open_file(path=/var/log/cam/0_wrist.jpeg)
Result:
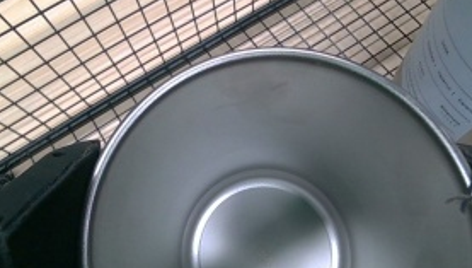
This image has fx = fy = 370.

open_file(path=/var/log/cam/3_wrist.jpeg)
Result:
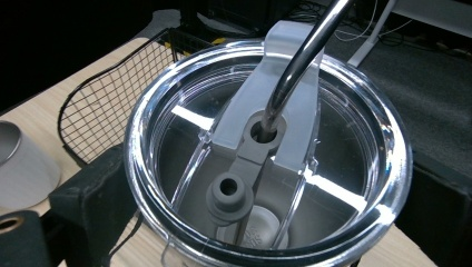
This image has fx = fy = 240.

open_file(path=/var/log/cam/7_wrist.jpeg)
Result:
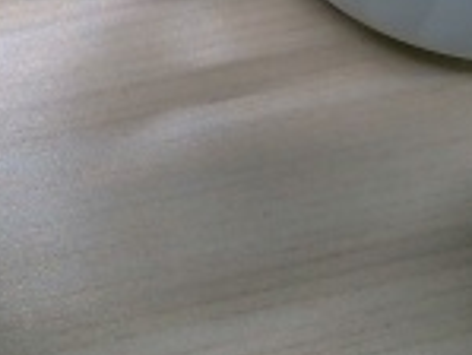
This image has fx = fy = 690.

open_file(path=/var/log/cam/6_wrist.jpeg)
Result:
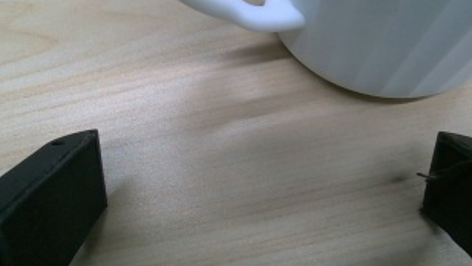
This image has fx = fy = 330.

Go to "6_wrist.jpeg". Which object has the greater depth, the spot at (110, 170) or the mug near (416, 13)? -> The spot at (110, 170)
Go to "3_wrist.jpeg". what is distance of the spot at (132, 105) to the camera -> 47.0 cm
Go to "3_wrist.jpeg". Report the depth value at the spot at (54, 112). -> 45.2 cm
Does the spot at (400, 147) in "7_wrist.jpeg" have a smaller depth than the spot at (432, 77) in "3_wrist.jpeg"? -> Yes
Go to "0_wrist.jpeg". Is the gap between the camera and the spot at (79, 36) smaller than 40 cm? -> Yes
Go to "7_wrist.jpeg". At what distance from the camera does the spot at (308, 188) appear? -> 10.6 cm
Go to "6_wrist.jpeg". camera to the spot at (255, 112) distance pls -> 11.2 cm
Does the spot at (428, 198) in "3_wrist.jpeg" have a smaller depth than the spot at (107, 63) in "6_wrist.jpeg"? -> Yes
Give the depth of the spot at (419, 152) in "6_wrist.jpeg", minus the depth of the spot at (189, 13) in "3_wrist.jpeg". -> -143.6 cm
